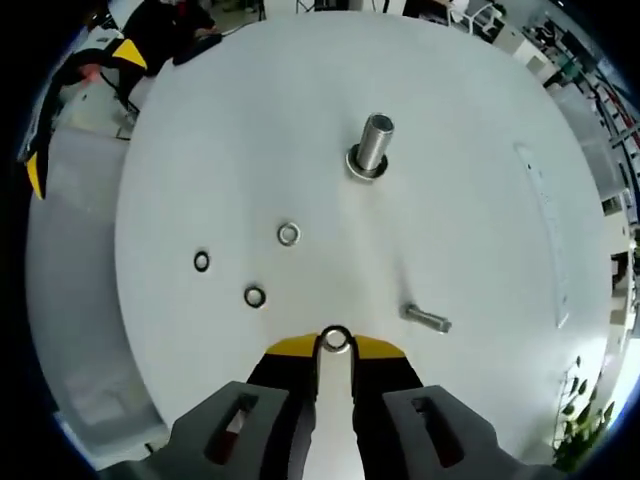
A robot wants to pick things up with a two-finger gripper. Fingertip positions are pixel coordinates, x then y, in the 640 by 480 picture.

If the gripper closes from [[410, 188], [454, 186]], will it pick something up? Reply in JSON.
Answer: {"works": false, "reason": "misses"}

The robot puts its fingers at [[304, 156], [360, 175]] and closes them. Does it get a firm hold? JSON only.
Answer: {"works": false, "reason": "misses"}

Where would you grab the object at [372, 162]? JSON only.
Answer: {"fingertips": [[345, 139], [398, 158]]}

